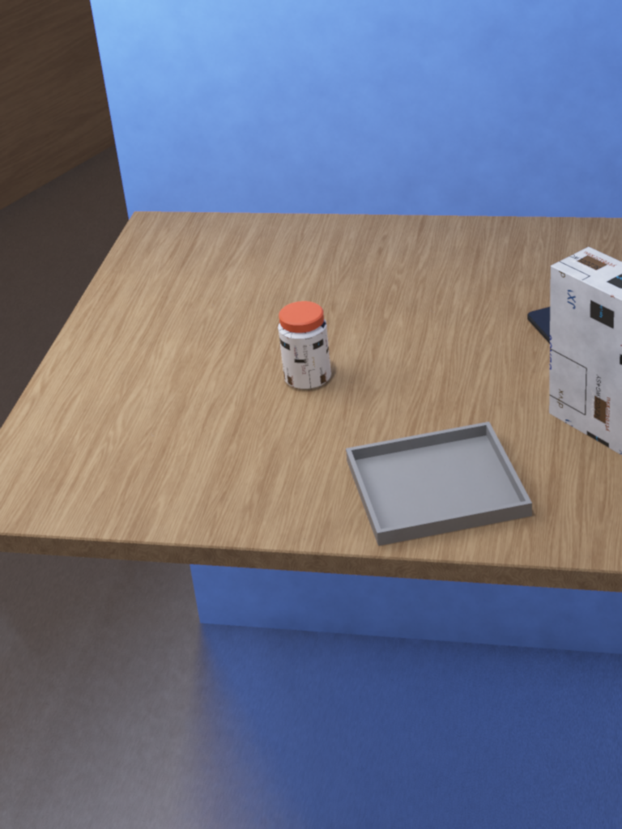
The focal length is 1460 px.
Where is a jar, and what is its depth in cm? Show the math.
Location: (304, 345)
Opposite edges: (299, 301), (308, 389)
Size in pixels = √((308 - 299)² + (389 - 301)²) = 88 px
True size ≈ 11.2 cm
Distance = focal length · true size / size in pixels = 1460 · 11.2 / 88 = 185.8 cm
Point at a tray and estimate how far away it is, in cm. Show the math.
Location: (436, 483)
Opposite edges: (360, 497), (513, 467)
Size in pixels = √((513 - 360)² + (497 - 467)²) = 156 px
True size ≈ 17.9 cm
Distance = focal length · true size / size in pixels = 1460 · 17.9 / 156 = 167.5 cm
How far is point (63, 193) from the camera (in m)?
4.463
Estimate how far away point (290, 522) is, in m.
1.655
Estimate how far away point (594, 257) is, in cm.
167.0
